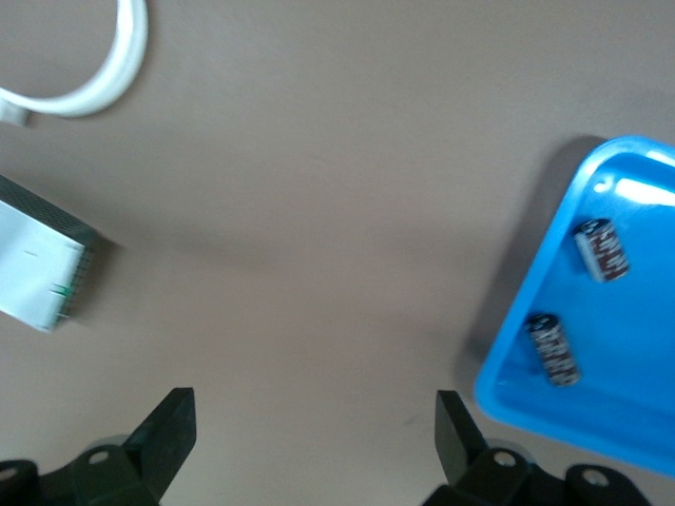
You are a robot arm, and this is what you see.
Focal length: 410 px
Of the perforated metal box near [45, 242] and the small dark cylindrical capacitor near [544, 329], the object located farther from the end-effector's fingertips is the perforated metal box.
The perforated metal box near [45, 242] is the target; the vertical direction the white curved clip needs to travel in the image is down.
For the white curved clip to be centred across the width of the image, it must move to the right.
